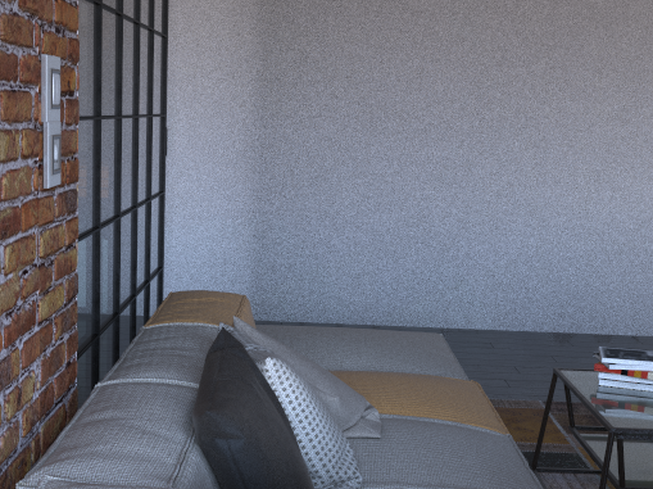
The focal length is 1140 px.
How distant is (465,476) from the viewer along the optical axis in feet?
8.79

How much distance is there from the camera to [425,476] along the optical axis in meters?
2.65

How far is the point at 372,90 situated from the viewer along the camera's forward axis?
6631 millimetres

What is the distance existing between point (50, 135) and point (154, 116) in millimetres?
3012

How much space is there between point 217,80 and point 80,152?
3.06 meters

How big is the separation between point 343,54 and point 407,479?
4.30m

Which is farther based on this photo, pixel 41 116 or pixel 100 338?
pixel 100 338

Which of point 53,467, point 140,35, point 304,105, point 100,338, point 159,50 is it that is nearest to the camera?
point 53,467

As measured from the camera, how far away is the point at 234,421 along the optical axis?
6.85ft

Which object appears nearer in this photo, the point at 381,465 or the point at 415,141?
the point at 381,465

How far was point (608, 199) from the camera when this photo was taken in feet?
22.1

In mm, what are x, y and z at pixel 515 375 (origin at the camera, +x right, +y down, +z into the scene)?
(937, 650, 5608)

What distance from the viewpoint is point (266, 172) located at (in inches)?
263

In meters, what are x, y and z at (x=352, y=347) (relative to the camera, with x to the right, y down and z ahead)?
(0.09, 0.38, 4.17)

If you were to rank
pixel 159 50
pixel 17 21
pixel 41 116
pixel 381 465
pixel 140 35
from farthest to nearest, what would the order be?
pixel 159 50, pixel 140 35, pixel 381 465, pixel 41 116, pixel 17 21

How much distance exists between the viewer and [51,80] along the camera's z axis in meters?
2.24

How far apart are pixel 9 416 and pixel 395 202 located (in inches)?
189

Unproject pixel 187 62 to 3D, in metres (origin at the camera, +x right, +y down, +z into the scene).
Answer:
(-0.79, -1.04, 6.60)

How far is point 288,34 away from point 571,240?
6.73 feet

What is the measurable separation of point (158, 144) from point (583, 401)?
2750mm

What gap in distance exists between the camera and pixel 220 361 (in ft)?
7.82

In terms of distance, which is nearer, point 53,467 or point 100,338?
point 53,467

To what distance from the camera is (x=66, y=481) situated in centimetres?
176
